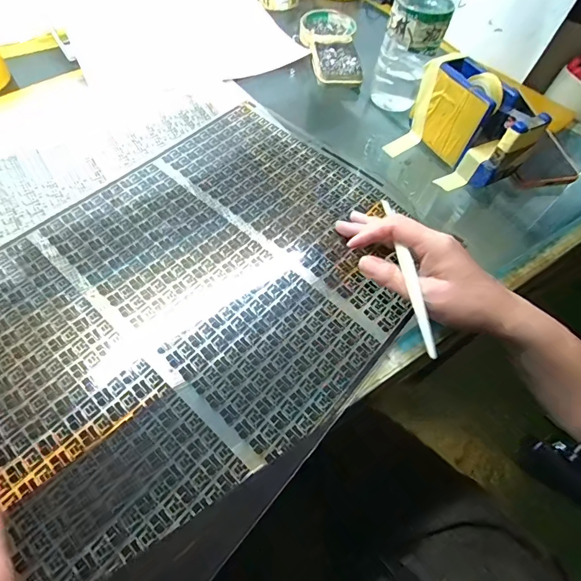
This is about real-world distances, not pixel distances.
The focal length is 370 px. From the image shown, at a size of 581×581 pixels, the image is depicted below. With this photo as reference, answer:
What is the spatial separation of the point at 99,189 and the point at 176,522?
307mm

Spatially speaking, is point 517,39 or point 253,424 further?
point 517,39

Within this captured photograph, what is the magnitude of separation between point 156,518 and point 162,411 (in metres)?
0.066

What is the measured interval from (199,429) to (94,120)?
374mm

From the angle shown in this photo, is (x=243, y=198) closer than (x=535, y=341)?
No

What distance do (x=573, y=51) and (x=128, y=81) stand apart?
59.1cm

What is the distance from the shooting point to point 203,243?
13.53 inches

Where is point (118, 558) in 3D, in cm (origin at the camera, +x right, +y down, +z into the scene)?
(-10.5, 16.4, 23.0)

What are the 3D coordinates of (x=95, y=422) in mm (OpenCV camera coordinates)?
(-137, 92, 260)

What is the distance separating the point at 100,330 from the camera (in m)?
0.292

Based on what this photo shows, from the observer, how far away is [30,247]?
32.5cm

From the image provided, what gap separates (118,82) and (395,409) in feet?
1.910

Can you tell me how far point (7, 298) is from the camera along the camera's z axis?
11.73 inches

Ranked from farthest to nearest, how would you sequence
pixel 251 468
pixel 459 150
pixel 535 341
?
pixel 459 150
pixel 535 341
pixel 251 468

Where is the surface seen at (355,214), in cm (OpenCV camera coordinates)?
(6.3, -7.5, 36.7)

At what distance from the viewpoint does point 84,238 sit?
335 millimetres

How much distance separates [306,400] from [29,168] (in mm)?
364

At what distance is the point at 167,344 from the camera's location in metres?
0.291

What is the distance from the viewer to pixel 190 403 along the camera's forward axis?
0.273m

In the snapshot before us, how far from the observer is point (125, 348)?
0.286m

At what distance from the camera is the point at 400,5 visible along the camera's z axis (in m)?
0.402

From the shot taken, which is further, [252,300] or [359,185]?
[359,185]

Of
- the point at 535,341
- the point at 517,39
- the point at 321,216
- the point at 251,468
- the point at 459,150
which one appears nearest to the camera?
the point at 251,468
